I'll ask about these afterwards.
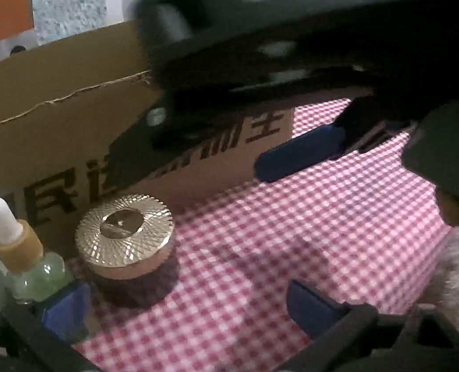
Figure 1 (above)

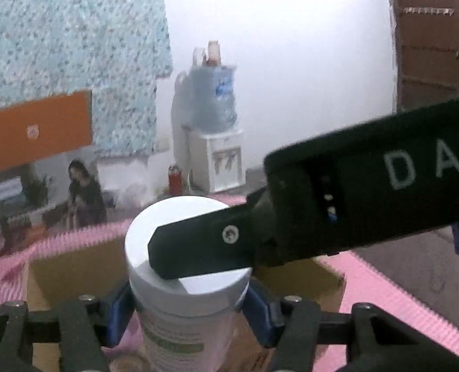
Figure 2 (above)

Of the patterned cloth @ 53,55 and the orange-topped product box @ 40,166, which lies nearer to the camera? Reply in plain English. Between the patterned cloth @ 53,55 and the orange-topped product box @ 40,166, the lens is nearest to the orange-topped product box.
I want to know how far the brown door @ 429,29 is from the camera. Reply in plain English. In this image, the depth of the brown door @ 429,29 is roughly 232.5 cm.
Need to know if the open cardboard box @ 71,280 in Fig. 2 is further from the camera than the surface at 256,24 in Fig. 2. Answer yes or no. no
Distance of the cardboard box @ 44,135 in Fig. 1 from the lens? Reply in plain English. From where the picture was taken, the cardboard box @ 44,135 in Fig. 1 is about 15.1 cm away.
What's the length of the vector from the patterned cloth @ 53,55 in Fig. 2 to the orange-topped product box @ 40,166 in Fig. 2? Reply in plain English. In the real scene, the patterned cloth @ 53,55 in Fig. 2 and the orange-topped product box @ 40,166 in Fig. 2 are separated by 85.5 cm, point to point.
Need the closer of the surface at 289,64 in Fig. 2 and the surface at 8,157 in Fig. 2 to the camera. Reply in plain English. Out of the surface at 289,64 in Fig. 2 and the surface at 8,157 in Fig. 2, closest to the camera is the surface at 8,157 in Fig. 2.
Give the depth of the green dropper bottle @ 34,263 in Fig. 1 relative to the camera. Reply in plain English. From the lens, the green dropper bottle @ 34,263 in Fig. 1 is about 12.4 cm away.
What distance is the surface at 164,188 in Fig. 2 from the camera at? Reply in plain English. The surface at 164,188 in Fig. 2 sits 203.9 cm from the camera.
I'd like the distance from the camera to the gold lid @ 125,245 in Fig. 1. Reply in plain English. The estimated depth of the gold lid @ 125,245 in Fig. 1 from the camera is 16.3 cm.
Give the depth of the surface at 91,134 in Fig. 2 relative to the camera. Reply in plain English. The range from the camera to the surface at 91,134 in Fig. 2 is 116.1 cm.
